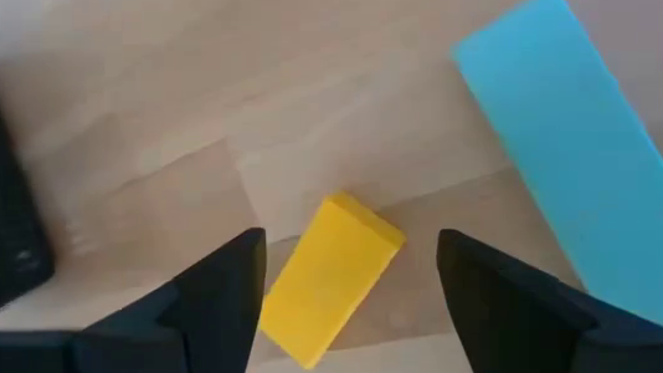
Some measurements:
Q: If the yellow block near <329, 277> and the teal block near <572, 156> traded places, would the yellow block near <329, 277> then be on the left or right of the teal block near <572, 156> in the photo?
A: right
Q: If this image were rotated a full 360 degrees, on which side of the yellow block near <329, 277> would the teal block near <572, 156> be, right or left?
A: right
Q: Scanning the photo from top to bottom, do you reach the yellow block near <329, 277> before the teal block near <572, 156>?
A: no
